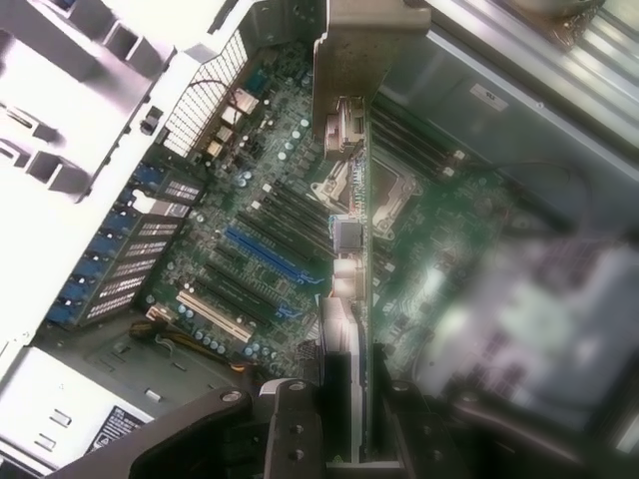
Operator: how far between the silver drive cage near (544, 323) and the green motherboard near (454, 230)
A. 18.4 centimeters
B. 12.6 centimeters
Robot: B. 12.6 centimeters
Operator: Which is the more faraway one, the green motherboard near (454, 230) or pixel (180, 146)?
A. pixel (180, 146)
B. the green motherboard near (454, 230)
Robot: B. the green motherboard near (454, 230)
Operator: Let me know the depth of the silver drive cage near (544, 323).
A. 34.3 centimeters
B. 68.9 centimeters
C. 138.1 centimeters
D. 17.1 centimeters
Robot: A. 34.3 centimeters
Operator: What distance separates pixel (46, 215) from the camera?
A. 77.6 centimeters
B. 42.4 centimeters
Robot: B. 42.4 centimeters
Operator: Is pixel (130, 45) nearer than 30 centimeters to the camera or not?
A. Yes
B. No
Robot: B. No
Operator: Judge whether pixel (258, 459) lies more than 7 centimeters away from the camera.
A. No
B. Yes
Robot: B. Yes
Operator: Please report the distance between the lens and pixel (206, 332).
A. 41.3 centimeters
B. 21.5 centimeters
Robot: A. 41.3 centimeters
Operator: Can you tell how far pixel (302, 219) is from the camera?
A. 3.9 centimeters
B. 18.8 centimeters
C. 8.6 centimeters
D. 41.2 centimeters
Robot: D. 41.2 centimeters
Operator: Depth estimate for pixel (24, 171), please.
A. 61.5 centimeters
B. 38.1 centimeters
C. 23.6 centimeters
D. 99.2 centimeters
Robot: B. 38.1 centimeters
